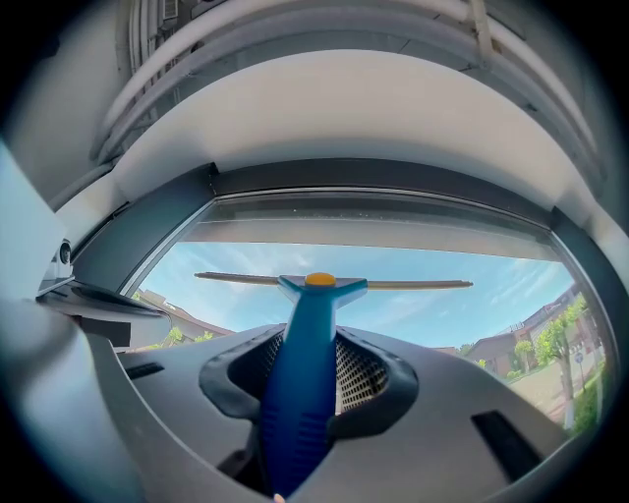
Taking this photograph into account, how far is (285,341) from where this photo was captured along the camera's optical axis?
0.088 m

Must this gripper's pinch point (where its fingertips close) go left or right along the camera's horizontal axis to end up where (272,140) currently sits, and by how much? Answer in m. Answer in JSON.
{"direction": "left", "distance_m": 0.100}

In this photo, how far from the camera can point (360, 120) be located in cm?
29.0

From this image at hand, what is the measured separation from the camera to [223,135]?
1.145 ft

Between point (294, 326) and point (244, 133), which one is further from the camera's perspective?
point (244, 133)

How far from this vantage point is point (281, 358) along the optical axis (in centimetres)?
8.0

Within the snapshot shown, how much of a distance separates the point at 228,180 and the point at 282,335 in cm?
51.7

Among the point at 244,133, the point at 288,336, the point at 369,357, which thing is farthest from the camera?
the point at 244,133

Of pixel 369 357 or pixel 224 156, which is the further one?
pixel 224 156

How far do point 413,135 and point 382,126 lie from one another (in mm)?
88

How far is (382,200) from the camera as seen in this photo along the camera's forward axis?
387 millimetres

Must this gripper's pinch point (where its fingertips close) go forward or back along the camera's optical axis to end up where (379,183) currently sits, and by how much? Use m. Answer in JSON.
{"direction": "forward", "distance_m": 0.255}

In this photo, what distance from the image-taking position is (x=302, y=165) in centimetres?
39.4

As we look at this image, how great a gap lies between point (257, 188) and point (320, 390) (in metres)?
0.488

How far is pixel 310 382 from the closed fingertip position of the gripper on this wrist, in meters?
0.045

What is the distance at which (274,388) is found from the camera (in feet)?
0.207

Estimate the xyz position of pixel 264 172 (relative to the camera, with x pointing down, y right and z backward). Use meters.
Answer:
(-0.257, -0.139, -0.414)

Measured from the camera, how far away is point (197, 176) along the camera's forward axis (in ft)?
1.199

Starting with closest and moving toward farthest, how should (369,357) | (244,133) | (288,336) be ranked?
1. (369,357)
2. (288,336)
3. (244,133)

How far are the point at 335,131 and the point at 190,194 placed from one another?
45.3 cm

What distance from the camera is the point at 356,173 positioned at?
37.1 cm

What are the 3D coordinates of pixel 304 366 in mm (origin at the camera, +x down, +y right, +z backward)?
(64, -3, -73)

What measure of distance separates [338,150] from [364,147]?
7.1 centimetres

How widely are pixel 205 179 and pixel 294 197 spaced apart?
311 millimetres

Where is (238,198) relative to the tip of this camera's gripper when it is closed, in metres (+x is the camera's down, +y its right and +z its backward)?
(-0.243, -0.234, -0.348)

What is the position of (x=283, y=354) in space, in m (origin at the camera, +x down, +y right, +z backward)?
(0.062, -0.016, -0.081)

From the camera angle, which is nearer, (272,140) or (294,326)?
(294,326)
